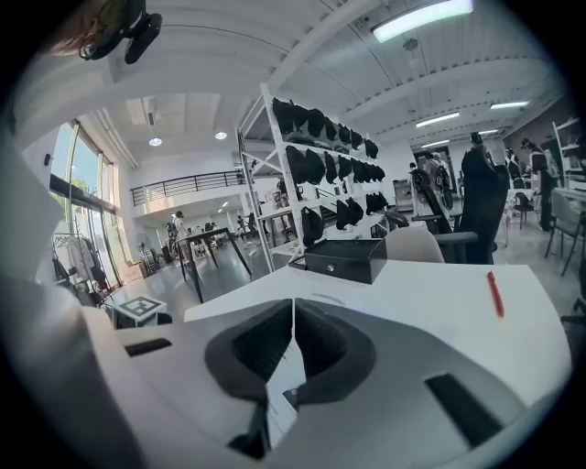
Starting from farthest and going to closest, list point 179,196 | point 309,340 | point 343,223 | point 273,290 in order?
1. point 179,196
2. point 343,223
3. point 273,290
4. point 309,340

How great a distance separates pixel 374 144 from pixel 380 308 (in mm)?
2351

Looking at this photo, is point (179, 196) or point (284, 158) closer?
point (284, 158)

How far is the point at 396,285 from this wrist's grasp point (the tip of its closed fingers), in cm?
30.7

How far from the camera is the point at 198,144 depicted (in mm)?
4170

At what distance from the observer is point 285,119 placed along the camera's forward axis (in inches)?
31.03

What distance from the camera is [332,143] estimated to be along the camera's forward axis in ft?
4.190

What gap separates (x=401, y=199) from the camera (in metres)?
3.953

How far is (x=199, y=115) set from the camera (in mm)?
2935

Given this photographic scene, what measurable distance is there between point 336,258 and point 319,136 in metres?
1.156

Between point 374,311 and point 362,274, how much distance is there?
112 mm

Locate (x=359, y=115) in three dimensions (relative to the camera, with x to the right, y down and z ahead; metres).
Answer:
(1.401, -2.428, 2.226)

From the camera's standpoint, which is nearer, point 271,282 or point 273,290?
point 273,290

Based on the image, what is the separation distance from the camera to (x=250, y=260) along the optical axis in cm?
256.4

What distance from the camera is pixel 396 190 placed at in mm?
3992

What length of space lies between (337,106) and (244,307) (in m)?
3.375

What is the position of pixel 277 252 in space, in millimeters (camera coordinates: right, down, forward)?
(-134, 190, 1247)

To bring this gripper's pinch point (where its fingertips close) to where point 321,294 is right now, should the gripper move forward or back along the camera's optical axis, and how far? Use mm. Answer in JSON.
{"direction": "forward", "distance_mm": 224}

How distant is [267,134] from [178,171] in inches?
200.26

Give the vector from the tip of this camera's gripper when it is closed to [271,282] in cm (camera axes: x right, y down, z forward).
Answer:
(-6.7, 12.7, 36.2)

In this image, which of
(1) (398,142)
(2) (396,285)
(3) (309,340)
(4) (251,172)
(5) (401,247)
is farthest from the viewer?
(1) (398,142)

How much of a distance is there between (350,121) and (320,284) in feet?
11.856

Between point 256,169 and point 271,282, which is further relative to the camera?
point 256,169

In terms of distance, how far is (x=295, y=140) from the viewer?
1081mm

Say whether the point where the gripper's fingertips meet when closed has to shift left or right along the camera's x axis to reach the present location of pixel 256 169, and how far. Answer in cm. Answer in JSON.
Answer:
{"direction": "left", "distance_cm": 31.1}

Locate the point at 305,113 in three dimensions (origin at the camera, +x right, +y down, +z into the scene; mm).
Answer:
(98, -904, 862)

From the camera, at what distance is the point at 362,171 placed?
139.0 centimetres
